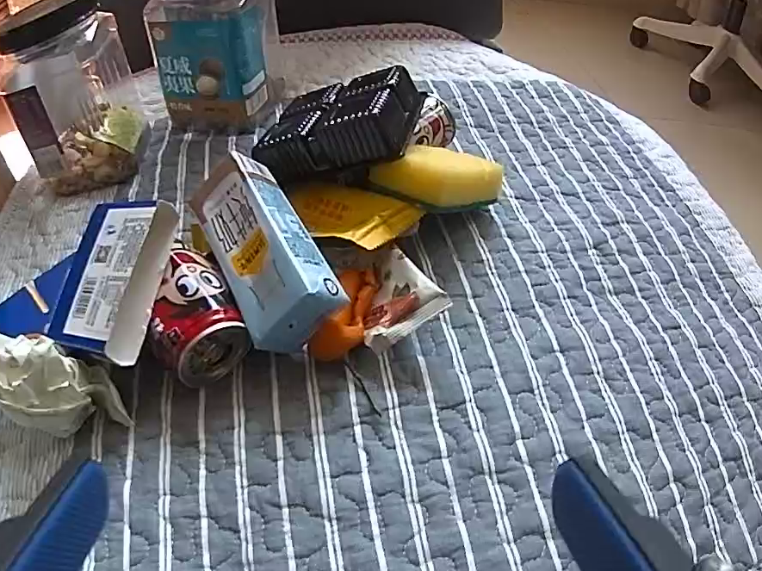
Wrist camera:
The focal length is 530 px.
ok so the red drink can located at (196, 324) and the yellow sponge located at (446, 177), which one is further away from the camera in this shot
The yellow sponge lies farther out.
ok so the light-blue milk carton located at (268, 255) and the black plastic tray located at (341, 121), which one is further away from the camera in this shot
The black plastic tray lies farther out.
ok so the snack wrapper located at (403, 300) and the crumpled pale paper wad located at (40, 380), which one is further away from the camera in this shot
The snack wrapper lies farther out.
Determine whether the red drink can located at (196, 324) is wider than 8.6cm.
no
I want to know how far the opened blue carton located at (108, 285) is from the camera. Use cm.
27.4cm, roughly.
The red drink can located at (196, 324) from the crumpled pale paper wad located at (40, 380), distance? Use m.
Just about 0.090m.
